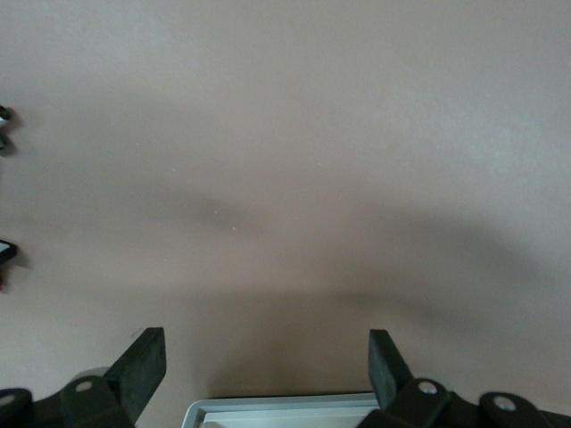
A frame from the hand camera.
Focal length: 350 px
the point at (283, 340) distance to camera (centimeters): 39.6
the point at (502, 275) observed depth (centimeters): 36.8
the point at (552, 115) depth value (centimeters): 32.4
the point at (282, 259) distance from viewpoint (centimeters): 37.0
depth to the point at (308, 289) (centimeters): 37.8
